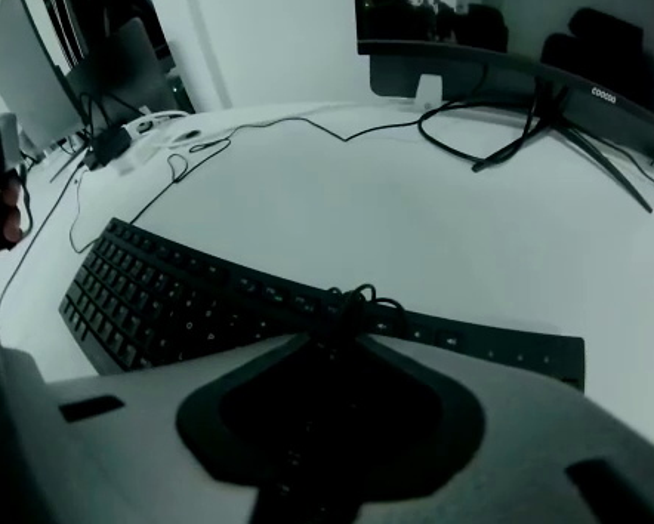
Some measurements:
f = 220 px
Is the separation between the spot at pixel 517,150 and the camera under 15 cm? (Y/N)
N.
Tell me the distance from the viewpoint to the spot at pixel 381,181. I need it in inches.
8.5 in.
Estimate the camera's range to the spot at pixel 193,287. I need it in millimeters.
149 mm.
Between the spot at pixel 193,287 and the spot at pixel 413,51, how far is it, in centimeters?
30.4 cm.
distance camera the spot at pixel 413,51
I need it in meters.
0.162 m.
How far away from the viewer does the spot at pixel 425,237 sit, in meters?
0.178 m.
